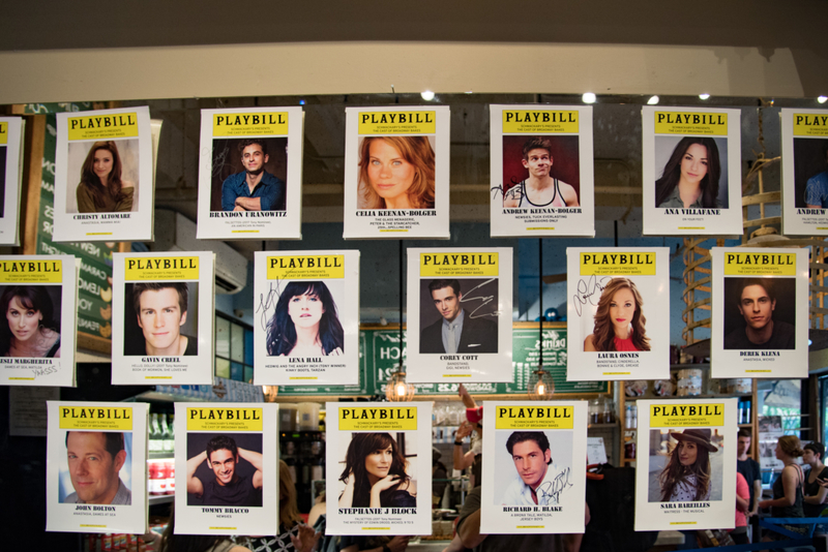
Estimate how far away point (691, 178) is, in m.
1.60
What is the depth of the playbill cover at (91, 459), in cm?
164.1
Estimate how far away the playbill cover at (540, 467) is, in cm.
156.9
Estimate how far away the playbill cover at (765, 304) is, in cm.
158.4
